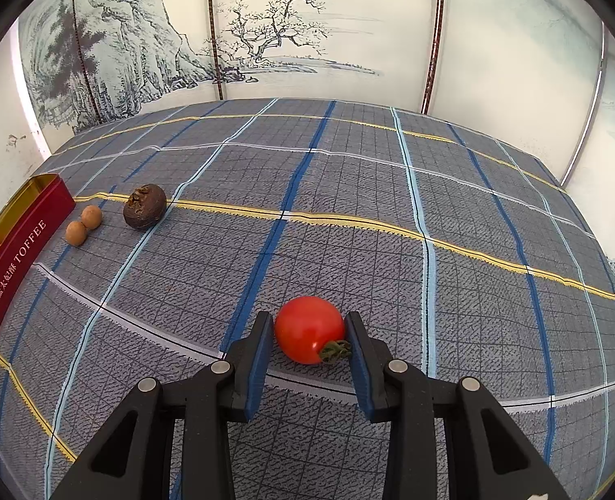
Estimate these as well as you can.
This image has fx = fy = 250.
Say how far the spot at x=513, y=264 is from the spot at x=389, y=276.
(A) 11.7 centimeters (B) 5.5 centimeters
A
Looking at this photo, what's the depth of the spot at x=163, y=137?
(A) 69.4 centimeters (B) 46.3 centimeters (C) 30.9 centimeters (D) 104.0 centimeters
C
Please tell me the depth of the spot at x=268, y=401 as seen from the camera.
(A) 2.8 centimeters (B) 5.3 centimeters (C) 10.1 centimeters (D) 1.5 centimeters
C
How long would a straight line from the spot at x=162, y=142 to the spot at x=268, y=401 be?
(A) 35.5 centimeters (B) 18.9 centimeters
A
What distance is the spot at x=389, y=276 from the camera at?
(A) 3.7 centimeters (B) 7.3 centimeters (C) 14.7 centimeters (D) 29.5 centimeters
C
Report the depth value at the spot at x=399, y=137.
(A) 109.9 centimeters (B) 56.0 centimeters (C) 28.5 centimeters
C
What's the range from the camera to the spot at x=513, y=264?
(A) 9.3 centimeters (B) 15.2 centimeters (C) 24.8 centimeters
B
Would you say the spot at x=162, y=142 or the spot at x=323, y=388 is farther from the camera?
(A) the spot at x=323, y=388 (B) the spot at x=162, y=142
B
